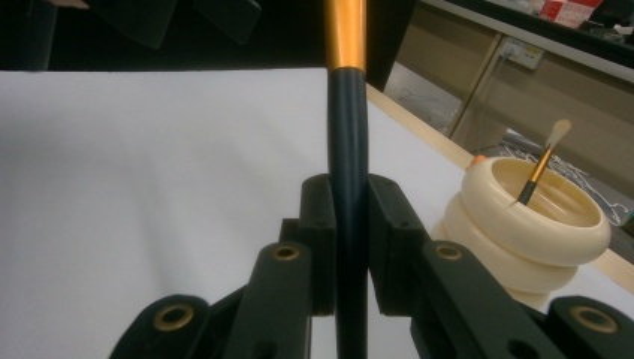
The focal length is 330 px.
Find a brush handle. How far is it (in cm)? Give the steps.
Pixel: (349, 163)
Endpoints: (329, 179), (366, 179)
Size in the image = 366 - 329 = 37 px
Real size ~ 1.0 cm
Distance from the camera = focal length * real size / size in the image = 330 * 1.0 / 37 = 8.9 cm
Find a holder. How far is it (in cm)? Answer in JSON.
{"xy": [531, 225], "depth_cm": 20.8}
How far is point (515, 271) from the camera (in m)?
0.226
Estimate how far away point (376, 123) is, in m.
0.499
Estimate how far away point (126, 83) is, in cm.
43.5
